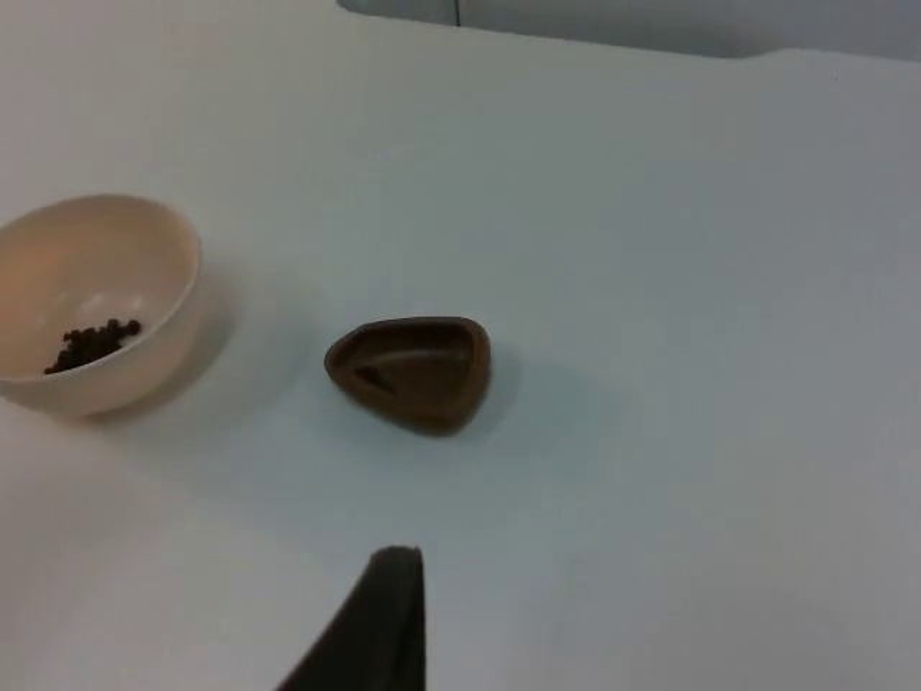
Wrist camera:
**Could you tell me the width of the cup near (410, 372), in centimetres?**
9.1 centimetres

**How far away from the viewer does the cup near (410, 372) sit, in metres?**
I'd say 0.497 metres.

